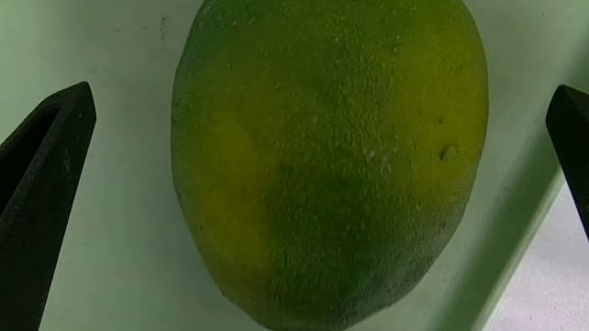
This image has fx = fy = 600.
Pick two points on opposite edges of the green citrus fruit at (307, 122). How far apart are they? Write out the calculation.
Real span ≈ 6.1 cm
Opposite edges: (184, 47), (461, 216)
Apparent span = √((461 − 184)² + (216 − 47)²) = 324 px
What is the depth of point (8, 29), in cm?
16.5
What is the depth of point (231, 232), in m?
0.11
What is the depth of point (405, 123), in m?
0.10
